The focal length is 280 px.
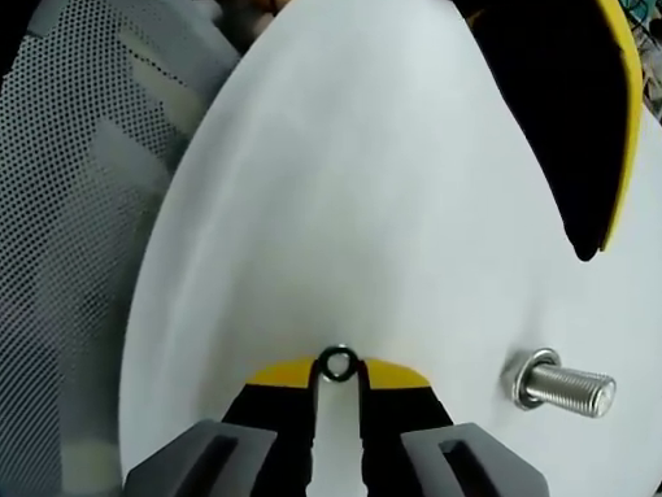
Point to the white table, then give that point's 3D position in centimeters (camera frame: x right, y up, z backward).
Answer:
[344, 183], at (0.7, 3.4, -14.1)

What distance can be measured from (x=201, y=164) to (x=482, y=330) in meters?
0.183

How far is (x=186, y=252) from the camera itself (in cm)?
13.5

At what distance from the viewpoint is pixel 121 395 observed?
11.8 cm

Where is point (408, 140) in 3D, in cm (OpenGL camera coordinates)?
(4.5, 6.2, -14.7)

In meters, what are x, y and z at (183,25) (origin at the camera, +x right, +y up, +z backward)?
(-0.098, 0.147, -0.117)

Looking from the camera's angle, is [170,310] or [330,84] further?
[330,84]

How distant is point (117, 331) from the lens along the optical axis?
138 mm

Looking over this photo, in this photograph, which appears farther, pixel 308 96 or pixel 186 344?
pixel 308 96

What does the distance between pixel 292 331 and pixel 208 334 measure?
44mm

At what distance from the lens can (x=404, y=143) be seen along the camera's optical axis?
14.7 cm

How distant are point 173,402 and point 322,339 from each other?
95 mm

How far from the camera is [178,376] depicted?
122 mm

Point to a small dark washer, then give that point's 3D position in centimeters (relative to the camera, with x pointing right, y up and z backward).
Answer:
(338, 366), at (0.3, -5.7, -12.4)

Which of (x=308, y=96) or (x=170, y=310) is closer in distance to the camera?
(x=170, y=310)

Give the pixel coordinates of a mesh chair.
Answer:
[73,222]

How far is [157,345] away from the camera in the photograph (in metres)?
0.125

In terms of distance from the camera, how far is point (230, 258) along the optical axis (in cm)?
13.4

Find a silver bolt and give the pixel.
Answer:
(558, 386)

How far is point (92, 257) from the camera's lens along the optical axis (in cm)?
12.0

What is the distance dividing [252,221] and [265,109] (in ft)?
0.241
